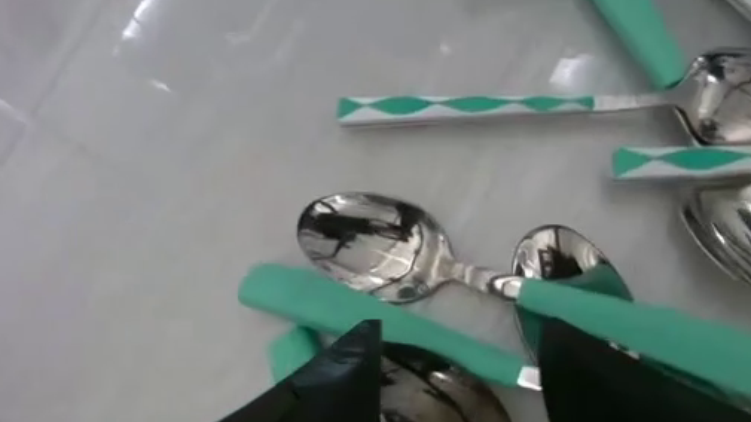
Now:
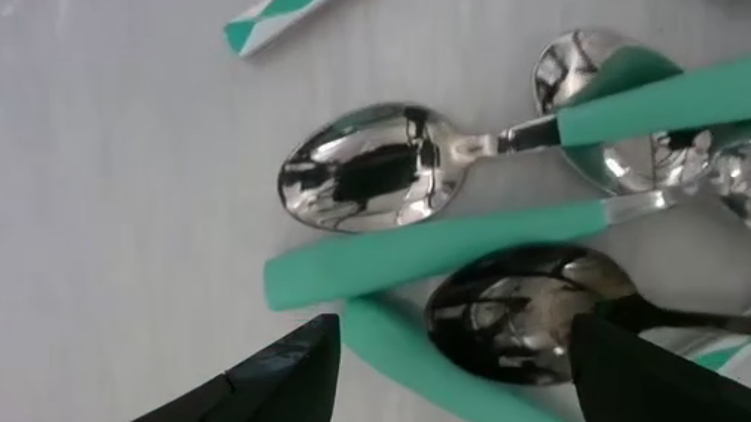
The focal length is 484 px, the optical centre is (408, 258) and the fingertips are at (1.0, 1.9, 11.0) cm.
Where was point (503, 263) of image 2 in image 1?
[422, 360]
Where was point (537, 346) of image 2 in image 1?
out of view
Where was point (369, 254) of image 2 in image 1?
[334, 299]
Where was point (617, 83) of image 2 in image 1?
[582, 284]
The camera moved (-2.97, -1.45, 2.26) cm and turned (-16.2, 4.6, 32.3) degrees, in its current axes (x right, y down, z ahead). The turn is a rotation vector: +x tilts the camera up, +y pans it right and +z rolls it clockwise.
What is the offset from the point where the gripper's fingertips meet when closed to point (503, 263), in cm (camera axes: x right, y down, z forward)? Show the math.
Match in image 1: (422, 360)
Lens distortion: small
Without the rotation = (422, 360) rotated by (16.2, -4.6, -32.3) degrees = (399, 216)
Disparity in x = 399 − 503 = -104 px
Pixels from centre = 399 − 408 = -9 px
Depth = (focal length × move right − pixels from centre × move ahead) ÷ disparity = (484 × (-2.97) − (-9) × 2.26) ÷ (-104) = (-1437.48 − (-20.34)) ÷ (-104) = -1417.14 ÷ (-104) = 13.6 cm
Right of the camera = (x − centre x) × depth ÷ focal length = (503 − 408) × 13.6 ÷ 484 = 2.7 cm
Down from the camera = (y − centre y) × depth ÷ focal length = (263 − 258) × 13.6 ÷ 484 = 0.1 cm
From the fingertips = (right, down, depth) − fingertips = (2.7, 0.1, 13.6) − (1.0, 1.9, 11.0) = (1.7, -1.8, 2.6) cm
Would closing now pinch that exact spot? no
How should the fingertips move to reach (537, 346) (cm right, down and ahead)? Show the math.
Match in image 1: out of view, so can't triangulate
Estimated depth ≈ 14.2 cm
Right of the camera = (x − centre x) × depth ÷ focal length = (537 − 408) × 14.2 ÷ 484 = 3.8 cm
Down from the camera = (y − centre y) × depth ÷ focal length = (346 − 258) × 14.2 ÷ 484 = 2.6 cm
From the fingertips = (right, down, depth) − fingertips = (3.8, 2.6, 14.2) − (1.0, 1.9, 11.0) = (2.8, 0.7, 3.2) cm
Would closing now pinch that exact spot? no
